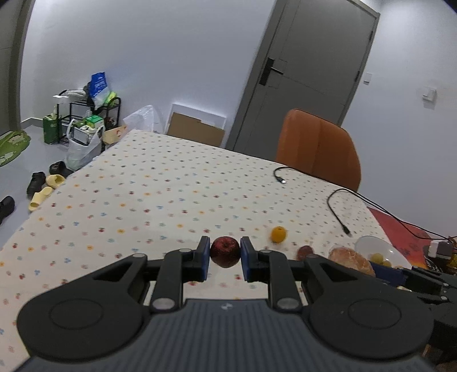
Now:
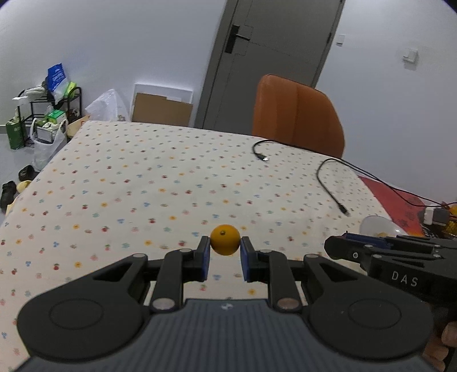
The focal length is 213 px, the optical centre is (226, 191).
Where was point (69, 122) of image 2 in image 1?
[106, 128]
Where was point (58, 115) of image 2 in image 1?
[96, 120]
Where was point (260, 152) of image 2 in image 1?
[279, 175]
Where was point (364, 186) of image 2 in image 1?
[371, 215]
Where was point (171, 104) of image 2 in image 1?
[204, 127]
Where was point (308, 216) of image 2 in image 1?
[312, 230]
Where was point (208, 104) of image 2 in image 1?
[239, 132]
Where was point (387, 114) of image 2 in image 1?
[405, 153]
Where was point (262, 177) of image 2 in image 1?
[278, 195]
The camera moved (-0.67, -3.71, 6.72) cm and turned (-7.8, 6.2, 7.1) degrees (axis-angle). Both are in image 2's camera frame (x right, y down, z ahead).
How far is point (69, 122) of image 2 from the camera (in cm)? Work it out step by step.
Match in image 1: (106, 128)
Lens distortion: too large to triangulate
Estimated depth ≈ 122.3 cm
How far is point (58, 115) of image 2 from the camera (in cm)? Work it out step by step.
Match in image 1: (96, 120)
Lens distortion: too large to triangulate
Estimated depth ≈ 106.5 cm
